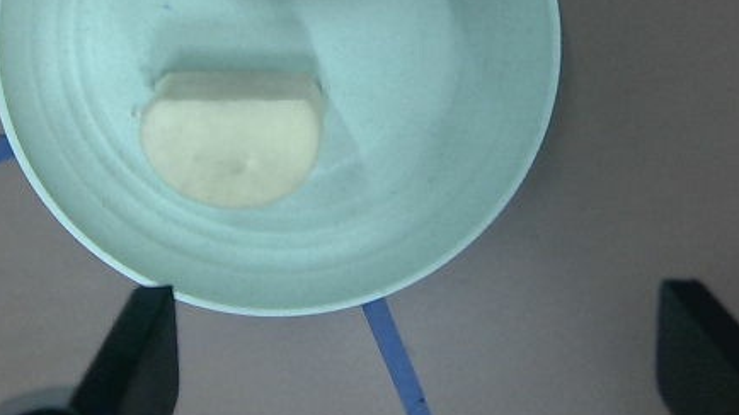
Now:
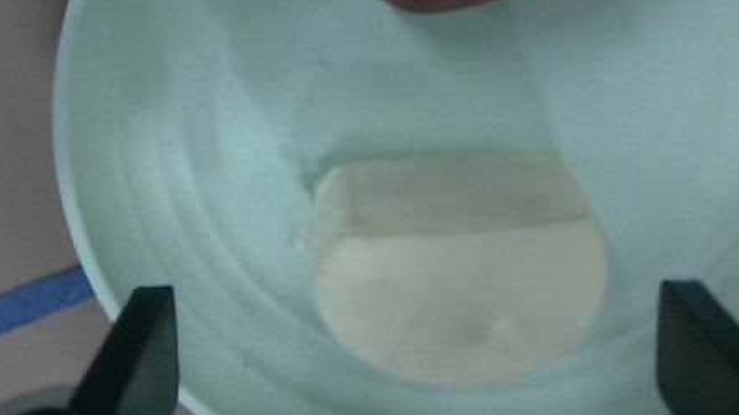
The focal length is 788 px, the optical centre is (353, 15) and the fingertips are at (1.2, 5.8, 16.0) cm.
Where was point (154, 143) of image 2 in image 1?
[54, 50]
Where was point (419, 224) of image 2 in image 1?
[205, 96]
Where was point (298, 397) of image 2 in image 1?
[137, 233]
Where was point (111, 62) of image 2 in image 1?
out of view
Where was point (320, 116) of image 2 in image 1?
[163, 42]
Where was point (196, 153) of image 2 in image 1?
[82, 60]
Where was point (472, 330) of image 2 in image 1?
[234, 165]
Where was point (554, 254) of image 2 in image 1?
[283, 117]
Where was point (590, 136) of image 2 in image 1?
[339, 70]
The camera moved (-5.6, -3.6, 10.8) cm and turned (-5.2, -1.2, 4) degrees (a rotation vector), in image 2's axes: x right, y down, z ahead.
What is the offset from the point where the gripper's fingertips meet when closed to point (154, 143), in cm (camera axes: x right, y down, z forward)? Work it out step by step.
Same point in image 1: (54, 50)
Lens distortion: small
Corrected for the turn = (54, 50) rotated by (5.2, 1.2, -4) degrees = (74, -1)
Disparity in y = -1 - 143 = -144 px
Pixels from centre = -1 - 15 = -16 px
Depth = (focal length * move down - pixels from centre * move ahead) / disparity = (788 * (-3.6) - (-16) * 10.8) / (-144) = (-2836.8 - (-172.8)) / (-144) = -2664 / (-144) = 18.5 cm
Right of the camera = (x - centre x) * depth / focal length = (154 - 353) * 18.5 / 788 = -4.7 cm
Down from the camera = (y - centre y) * depth / focal length = (143 - 15) * 18.5 / 788 = 3.0 cm
From the fingertips = (right, down, depth) - fingertips = (-4.7, 3.0, 18.5) - (1.2, 5.8, 16.0) = (-5.9, -2.8, 2.5) cm
Between the fingers? no
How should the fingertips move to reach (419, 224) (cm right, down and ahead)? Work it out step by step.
Same point in image 1: (205, 96)
Lens distortion: small
Corrected for the turn = (205, 96) rotated by (5.2, 1.2, -4) degrees = (226, 34)
Disparity in x = 226 - 419 = -193 px
Pixels from centre = 226 - 353 = -127 px
Depth = (focal length * move right - pixels from centre * move ahead) / disparity = (788 * (-5.6) - (-127) * 10.8) / (-193) = (-4412.8 - (-1371.6)) / (-193) = -3041.2 / (-193) = 15.8 cm
Right of the camera = (x - centre x) * depth / focal length = (419 - 353) * 15.8 / 788 = 1.3 cm
Down from the camera = (y - centre y) * depth / focal length = (224 - 15) * 15.8 / 788 = 4.2 cm
From the fingertips = (right, down, depth) - fingertips = (1.3, 4.2, 15.8) - (1.2, 5.8, 16.0) = (0.1, -1.6, -0.2) cm
Between the fingers? maybe
